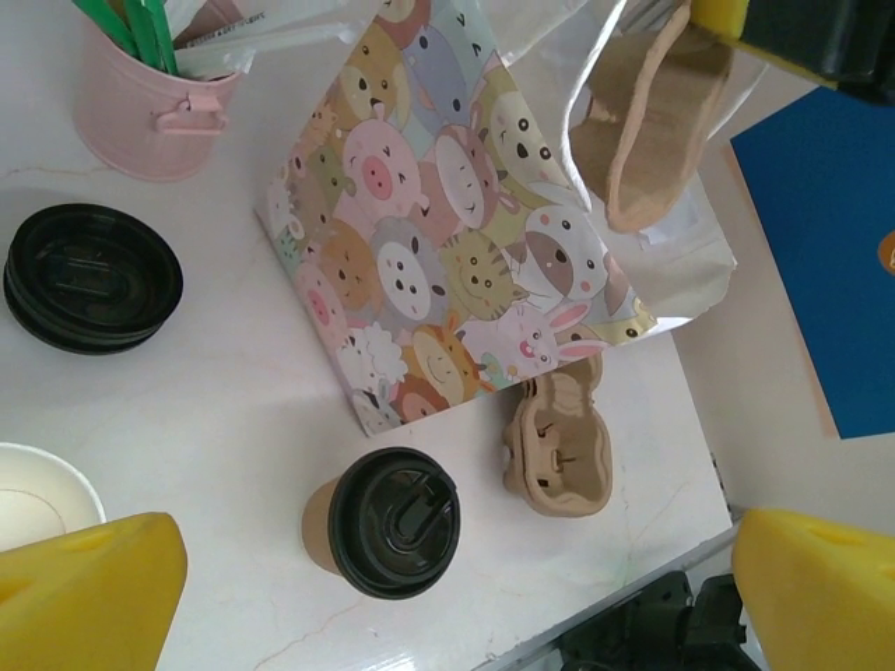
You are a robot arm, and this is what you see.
Looking at the picture, is the black lid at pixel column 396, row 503 down or up from the pink cup? Just say which. -> down
Direction check: does moving the pink cup to the black lid mean going left or right in the image? -> right
Would the fingertips stop short of the pink cup with the gripper advancing 0.4 metres? Return a boolean. -> false
